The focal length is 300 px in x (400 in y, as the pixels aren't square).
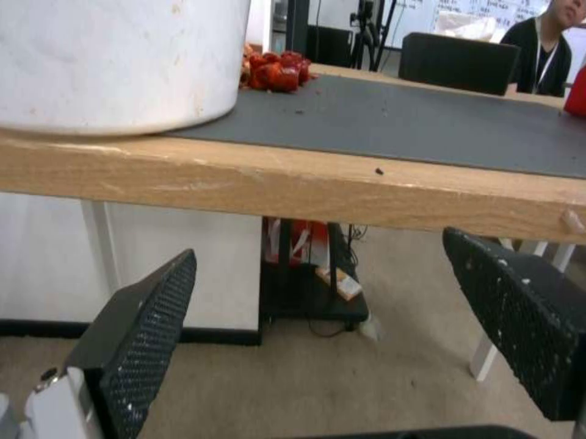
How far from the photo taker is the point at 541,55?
153.4cm

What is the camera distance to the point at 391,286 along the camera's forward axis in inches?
55.80

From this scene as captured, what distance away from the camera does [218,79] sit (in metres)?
0.192

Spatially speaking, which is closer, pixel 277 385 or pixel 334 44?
pixel 277 385

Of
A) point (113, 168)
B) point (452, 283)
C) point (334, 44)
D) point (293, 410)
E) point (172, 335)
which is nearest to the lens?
point (172, 335)

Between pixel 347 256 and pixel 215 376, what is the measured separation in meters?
0.720

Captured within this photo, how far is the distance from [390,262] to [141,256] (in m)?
1.184

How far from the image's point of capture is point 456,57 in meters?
0.661

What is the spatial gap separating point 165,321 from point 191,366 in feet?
3.272

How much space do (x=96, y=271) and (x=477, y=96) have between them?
1094 mm

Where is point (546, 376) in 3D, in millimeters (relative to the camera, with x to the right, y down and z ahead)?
(63, 28, 72)

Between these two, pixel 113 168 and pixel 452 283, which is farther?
pixel 452 283

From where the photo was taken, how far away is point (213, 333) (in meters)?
1.051

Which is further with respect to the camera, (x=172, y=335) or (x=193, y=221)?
(x=193, y=221)

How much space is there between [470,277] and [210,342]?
1.065 metres

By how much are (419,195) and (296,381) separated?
917mm

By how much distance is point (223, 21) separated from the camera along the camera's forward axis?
0.580ft

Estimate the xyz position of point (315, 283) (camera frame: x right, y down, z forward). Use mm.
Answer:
(101, 193, 1264)

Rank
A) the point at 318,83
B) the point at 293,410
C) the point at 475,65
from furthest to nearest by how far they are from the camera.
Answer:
the point at 293,410 > the point at 475,65 > the point at 318,83

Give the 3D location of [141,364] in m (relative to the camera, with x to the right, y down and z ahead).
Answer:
(-0.040, 0.028, 0.079)

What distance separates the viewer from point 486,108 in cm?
43.9

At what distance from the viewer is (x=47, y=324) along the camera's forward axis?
1.000m

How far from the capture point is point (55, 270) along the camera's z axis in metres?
0.936
